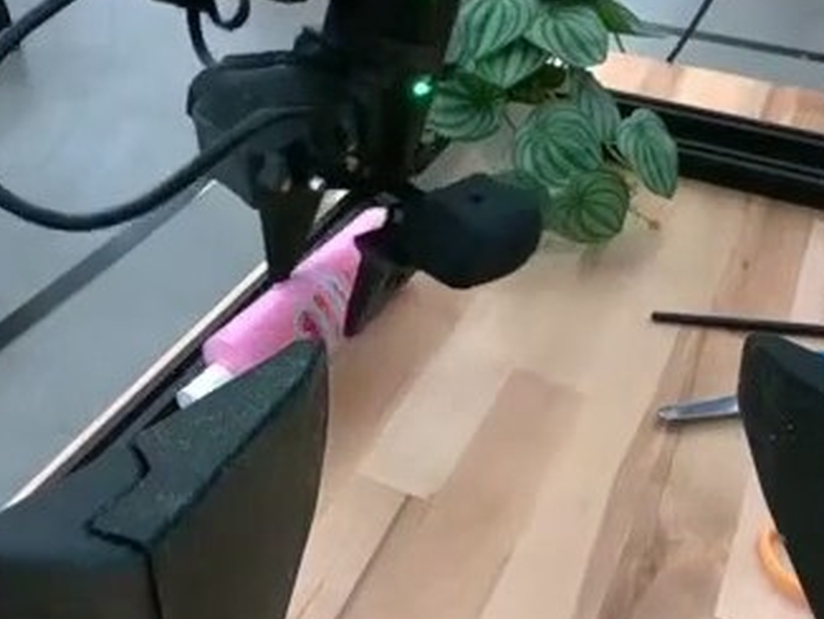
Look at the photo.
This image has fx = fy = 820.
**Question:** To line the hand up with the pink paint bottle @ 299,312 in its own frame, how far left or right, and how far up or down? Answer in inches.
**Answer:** Left: 3.8 in and down: 5.1 in.

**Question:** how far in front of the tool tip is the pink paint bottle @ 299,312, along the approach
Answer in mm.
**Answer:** 288 mm.

